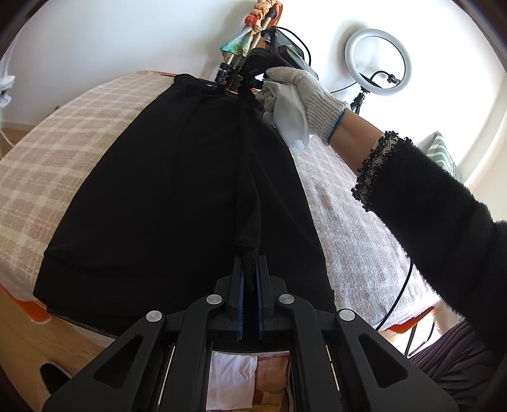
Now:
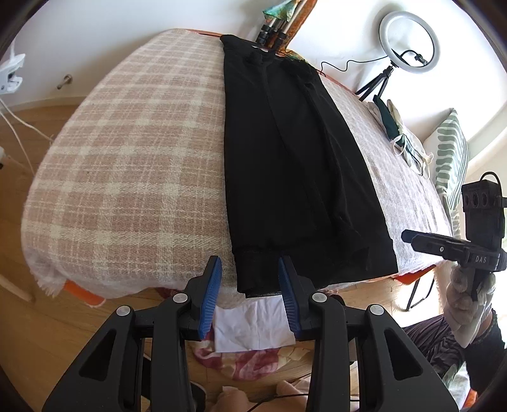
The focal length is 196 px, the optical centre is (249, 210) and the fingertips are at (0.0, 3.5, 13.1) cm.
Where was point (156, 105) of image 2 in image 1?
[73, 133]
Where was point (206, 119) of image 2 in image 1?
[101, 145]
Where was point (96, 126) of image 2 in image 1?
[29, 148]
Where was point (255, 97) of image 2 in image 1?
[162, 124]
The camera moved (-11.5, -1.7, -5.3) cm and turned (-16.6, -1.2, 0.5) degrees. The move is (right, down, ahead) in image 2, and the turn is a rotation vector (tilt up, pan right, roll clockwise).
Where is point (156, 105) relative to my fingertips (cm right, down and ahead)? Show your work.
Match in image 1: (73, 133)
Lens distortion: too large to triangulate
Depth ≈ 17.7 cm
Right of the camera ≈ -10.4 cm
Down from the camera ≈ -11.7 cm
From the fingertips = (right, down, depth) - fingertips = (-10.4, -11.7, 17.7) - (0.0, 3.5, 13.1) = (-10.4, -15.2, 4.6) cm
If I closed now, would that point be between the fingertips? no
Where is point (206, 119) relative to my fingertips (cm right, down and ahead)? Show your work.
Match in image 1: (101, 145)
Lens distortion: too large to triangulate
Depth ≈ 19.0 cm
Right of the camera ≈ -4.7 cm
Down from the camera ≈ -9.7 cm
From the fingertips = (right, down, depth) - fingertips = (-4.7, -9.7, 19.0) - (0.0, 3.5, 13.1) = (-4.7, -13.2, 5.9) cm
If I closed now, would that point be between the fingertips? no
